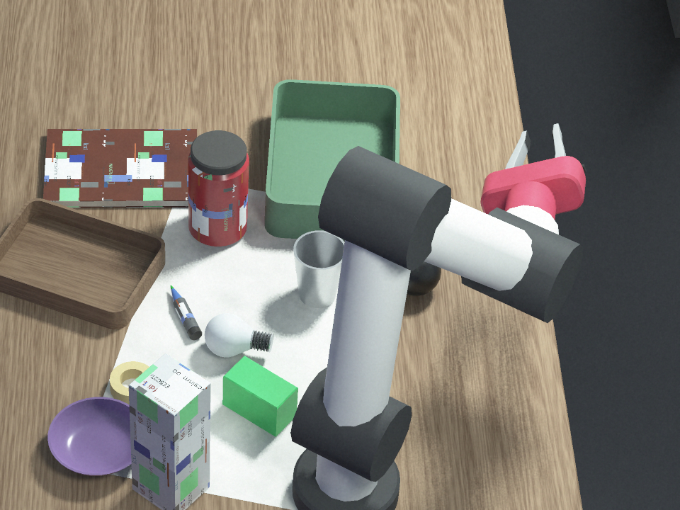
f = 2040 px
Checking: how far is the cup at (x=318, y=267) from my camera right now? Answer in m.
2.70
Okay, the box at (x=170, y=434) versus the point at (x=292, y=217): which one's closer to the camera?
box at (x=170, y=434)
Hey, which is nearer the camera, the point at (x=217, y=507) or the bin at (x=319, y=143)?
point at (x=217, y=507)
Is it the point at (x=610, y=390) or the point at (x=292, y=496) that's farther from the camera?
point at (x=610, y=390)
